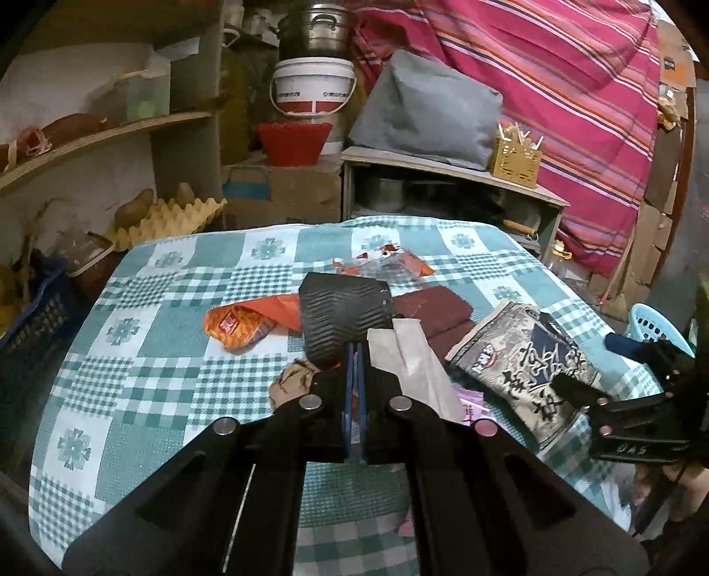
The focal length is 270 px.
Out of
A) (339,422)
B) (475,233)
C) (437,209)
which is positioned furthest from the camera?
(437,209)

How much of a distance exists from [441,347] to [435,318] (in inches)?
1.10

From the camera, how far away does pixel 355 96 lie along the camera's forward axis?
865mm

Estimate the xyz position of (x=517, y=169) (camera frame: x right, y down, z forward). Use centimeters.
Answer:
(52.0, -35.9, 70.4)

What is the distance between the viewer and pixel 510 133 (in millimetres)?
702

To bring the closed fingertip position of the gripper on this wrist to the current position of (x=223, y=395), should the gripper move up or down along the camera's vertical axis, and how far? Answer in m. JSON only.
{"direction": "down", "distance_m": 0.057}

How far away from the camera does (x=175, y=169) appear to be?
645mm

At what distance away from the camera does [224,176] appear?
2.256 feet

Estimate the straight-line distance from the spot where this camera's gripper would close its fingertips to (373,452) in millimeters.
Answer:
67

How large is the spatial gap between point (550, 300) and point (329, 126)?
719 mm

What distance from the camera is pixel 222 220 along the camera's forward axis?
73.7cm

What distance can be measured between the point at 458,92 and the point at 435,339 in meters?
0.810

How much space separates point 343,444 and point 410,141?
92.7cm

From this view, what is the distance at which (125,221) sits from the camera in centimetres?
50.6

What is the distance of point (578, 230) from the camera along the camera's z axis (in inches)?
42.13

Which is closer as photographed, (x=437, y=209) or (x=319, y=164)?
(x=319, y=164)

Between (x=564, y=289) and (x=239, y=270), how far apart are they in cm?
48.4

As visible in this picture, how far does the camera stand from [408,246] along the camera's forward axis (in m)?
0.417

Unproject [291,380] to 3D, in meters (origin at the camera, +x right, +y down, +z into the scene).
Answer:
(-0.042, 0.066, 0.172)

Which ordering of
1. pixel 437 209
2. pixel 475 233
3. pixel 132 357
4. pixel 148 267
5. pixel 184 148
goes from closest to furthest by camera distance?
pixel 132 357 → pixel 148 267 → pixel 475 233 → pixel 184 148 → pixel 437 209

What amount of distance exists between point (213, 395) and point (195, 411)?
22mm

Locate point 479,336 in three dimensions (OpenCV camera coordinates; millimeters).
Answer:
(101, 43, 202)

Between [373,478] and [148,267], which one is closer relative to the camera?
[373,478]

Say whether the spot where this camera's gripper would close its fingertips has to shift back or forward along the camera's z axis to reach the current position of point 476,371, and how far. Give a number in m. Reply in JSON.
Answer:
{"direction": "forward", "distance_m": 0.054}

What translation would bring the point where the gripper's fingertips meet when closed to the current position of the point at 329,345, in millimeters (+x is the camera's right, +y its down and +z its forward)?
(-18, 12, 68)

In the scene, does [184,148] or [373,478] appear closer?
[373,478]

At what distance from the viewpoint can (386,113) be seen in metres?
0.813
